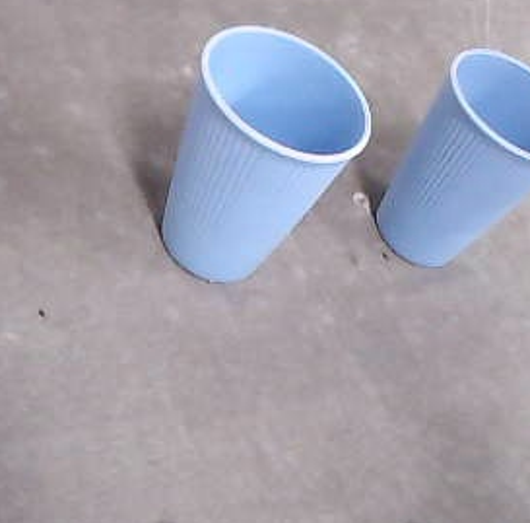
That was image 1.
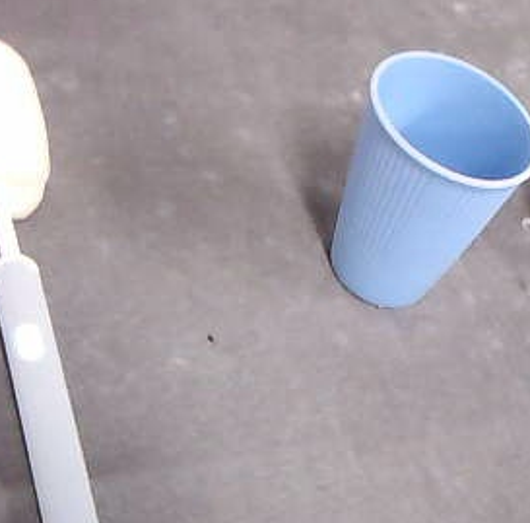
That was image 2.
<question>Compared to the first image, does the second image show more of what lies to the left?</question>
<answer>Yes</answer>
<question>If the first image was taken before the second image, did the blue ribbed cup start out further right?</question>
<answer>No</answer>
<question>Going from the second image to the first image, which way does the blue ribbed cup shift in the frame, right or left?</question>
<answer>Left</answer>
